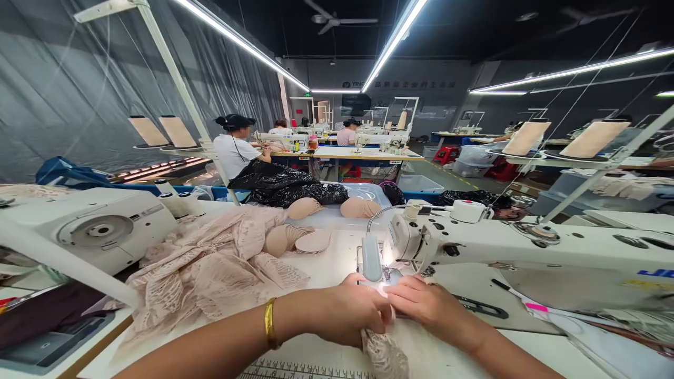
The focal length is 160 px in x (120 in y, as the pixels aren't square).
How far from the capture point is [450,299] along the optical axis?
26.2 centimetres

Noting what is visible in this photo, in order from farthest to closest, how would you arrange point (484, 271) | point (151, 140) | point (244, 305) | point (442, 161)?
point (442, 161), point (151, 140), point (484, 271), point (244, 305)

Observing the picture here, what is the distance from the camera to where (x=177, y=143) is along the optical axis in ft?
1.564

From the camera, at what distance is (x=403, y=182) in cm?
213.9

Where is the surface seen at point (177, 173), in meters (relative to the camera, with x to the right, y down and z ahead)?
(-2.524, -0.326, 2.587)

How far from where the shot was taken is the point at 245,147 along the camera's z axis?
1263 mm

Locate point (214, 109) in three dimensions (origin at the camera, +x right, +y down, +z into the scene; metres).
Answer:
(-2.154, -1.878, 2.882)

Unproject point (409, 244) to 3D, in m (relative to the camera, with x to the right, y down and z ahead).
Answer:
(0.110, 0.110, 0.244)

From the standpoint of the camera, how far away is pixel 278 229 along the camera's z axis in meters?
0.443

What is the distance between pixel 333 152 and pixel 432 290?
1.589 metres

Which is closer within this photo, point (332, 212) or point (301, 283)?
point (301, 283)

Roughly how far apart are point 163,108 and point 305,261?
10.621ft

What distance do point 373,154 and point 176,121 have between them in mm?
1507

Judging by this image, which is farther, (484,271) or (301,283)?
(484,271)

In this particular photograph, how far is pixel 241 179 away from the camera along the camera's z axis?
0.530m

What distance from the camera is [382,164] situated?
1814 millimetres

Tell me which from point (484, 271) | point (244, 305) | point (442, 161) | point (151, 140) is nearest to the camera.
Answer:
point (244, 305)

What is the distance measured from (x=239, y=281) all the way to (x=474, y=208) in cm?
46.6

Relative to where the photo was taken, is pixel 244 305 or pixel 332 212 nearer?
pixel 244 305

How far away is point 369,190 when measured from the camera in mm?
766

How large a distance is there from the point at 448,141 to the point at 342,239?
4.495 meters

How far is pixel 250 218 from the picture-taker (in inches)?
18.19

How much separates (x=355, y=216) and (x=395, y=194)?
25.9cm
